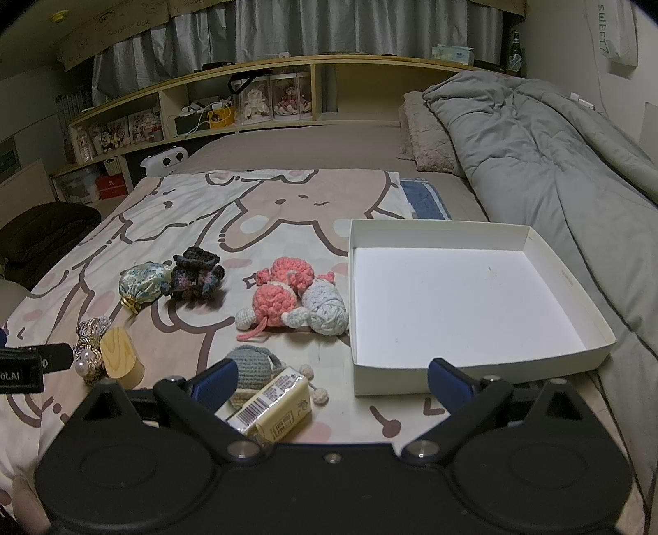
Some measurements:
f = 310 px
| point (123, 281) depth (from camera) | 36.2 cm |
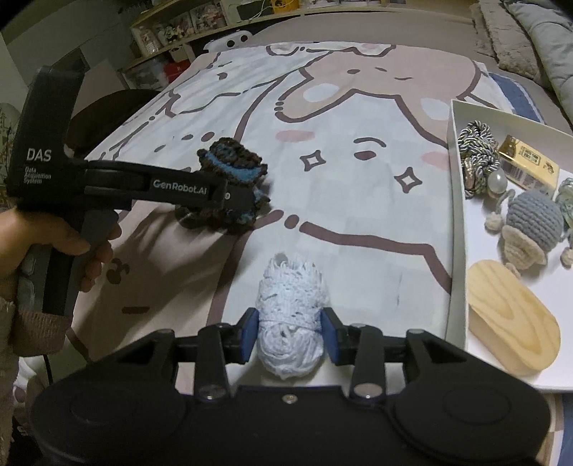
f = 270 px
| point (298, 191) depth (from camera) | 24.5 cm |
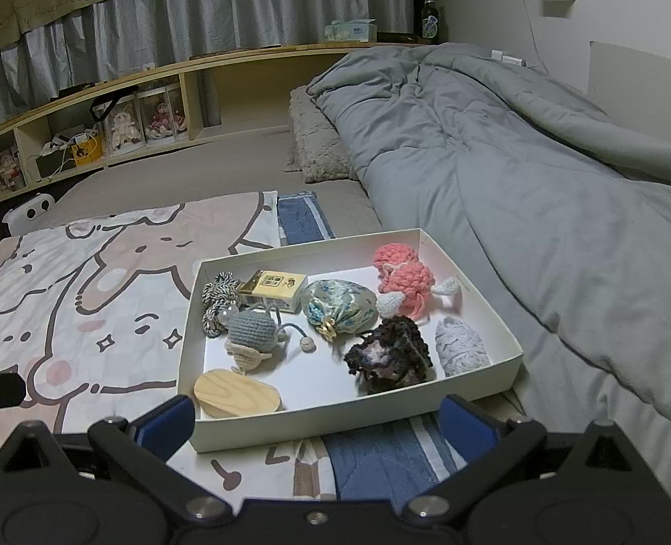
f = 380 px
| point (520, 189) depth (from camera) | 43.7 cm |
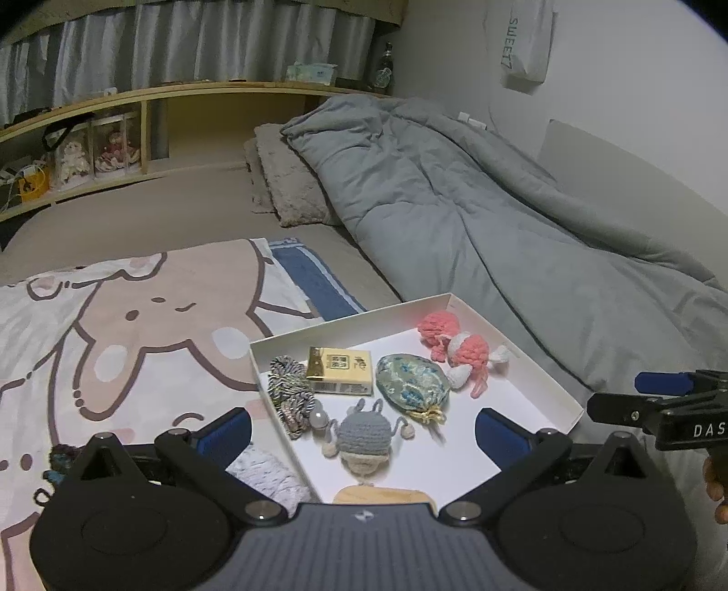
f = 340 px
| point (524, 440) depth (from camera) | 9.7 cm |
